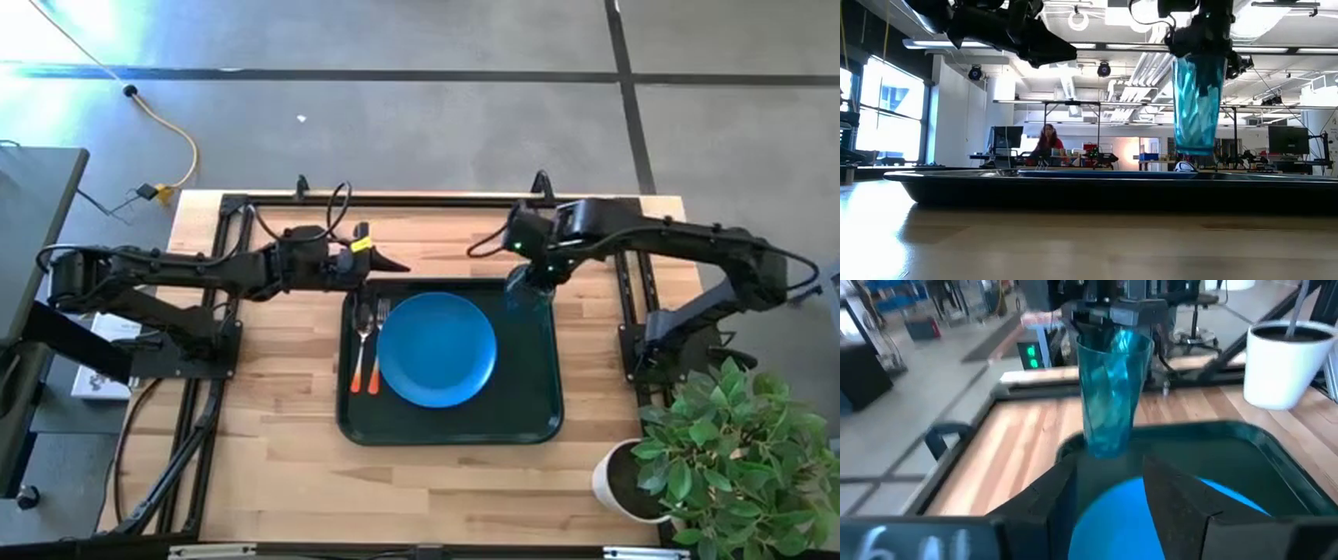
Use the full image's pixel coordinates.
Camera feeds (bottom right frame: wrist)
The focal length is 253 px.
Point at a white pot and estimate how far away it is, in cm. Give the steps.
Position in the image: (1288, 361)
Edges: (1287, 409), (1293, 324)
Apparent span = sqrt((1293 - 1287)^2 + (409 - 324)^2) = 85 px
Physical span: about 15.7 cm
Depth = focal length * physical span / apparent span = 253 * 15.7 / 85 = 46.7 cm
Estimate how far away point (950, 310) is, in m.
4.78
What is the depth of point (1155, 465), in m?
0.09
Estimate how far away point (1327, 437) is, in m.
0.42
